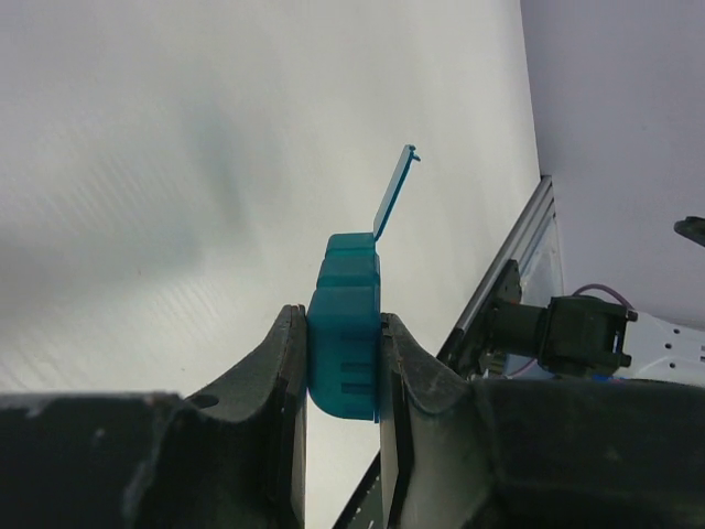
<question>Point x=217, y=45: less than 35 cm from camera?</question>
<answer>yes</answer>
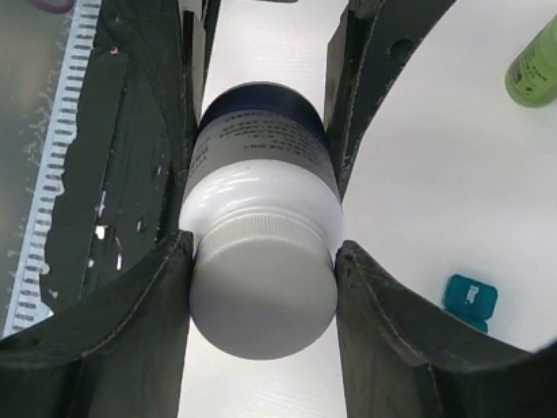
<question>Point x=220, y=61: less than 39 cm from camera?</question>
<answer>no</answer>
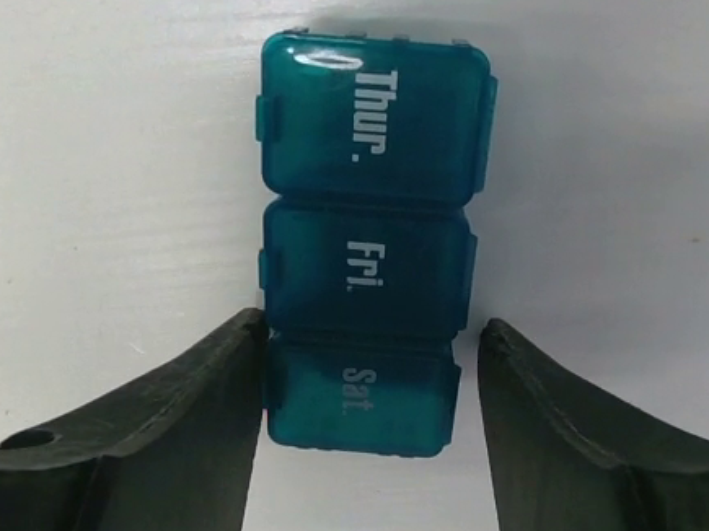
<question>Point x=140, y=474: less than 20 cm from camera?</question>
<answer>yes</answer>
